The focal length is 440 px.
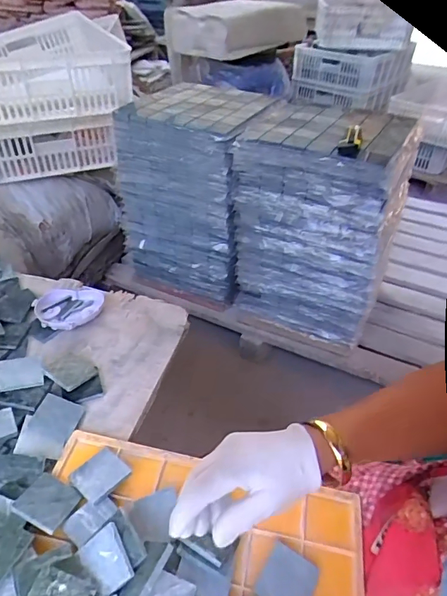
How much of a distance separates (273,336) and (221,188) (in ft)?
1.390

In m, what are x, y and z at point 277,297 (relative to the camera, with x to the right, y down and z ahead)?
(0.141, -0.001, 1.136)

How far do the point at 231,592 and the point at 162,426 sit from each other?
71.7 centimetres

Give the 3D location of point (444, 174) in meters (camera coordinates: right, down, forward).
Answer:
(0.935, -0.524, 1.842)

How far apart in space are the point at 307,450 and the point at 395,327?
38.65 inches

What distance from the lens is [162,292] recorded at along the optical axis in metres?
1.359

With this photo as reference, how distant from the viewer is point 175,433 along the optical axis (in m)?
1.081

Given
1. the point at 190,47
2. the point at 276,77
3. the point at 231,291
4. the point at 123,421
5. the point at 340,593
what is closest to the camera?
the point at 340,593

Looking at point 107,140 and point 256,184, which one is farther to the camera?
point 107,140

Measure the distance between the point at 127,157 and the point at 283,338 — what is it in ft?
2.138

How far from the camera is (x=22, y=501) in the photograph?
417 mm

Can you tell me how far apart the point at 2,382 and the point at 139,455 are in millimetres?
188

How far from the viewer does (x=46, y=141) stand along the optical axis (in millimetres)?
1208

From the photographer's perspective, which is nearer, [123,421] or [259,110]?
[123,421]

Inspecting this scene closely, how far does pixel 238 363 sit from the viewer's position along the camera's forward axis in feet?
3.985

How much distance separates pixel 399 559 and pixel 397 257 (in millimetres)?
1262

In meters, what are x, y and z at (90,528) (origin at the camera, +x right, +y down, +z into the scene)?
(-0.127, 0.219, 0.415)

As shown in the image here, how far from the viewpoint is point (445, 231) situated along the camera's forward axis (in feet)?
5.801

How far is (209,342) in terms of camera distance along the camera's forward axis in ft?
4.097

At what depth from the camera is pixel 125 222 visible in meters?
1.303

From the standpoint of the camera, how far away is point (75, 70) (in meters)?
1.187

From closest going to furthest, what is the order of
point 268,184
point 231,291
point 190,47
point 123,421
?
1. point 123,421
2. point 268,184
3. point 231,291
4. point 190,47

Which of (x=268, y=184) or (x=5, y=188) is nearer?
(x=268, y=184)
